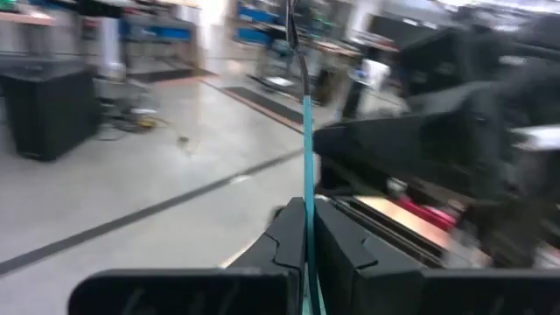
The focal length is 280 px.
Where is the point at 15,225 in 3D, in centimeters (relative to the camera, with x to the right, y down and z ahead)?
(-137.5, 33.5, 144.5)

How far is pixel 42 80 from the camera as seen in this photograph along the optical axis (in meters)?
1.682

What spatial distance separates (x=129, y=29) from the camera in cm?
312.9

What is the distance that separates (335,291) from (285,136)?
318.5cm

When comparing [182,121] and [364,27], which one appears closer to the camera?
[182,121]

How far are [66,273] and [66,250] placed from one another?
14.8cm

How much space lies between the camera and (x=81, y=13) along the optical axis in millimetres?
2449

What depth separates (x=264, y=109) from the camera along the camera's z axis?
3.840 meters

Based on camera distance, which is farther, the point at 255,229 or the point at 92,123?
the point at 92,123

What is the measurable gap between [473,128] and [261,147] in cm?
274.1

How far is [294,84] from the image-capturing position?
4.731m

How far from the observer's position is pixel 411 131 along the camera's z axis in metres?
0.142

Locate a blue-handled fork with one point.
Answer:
(306,150)

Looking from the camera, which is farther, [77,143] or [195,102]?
[195,102]

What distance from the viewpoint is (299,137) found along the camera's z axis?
3.278 meters

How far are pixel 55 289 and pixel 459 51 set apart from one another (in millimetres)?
1629

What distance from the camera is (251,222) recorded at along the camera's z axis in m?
1.866

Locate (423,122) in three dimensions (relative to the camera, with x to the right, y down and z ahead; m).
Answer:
(0.070, -0.019, 0.140)
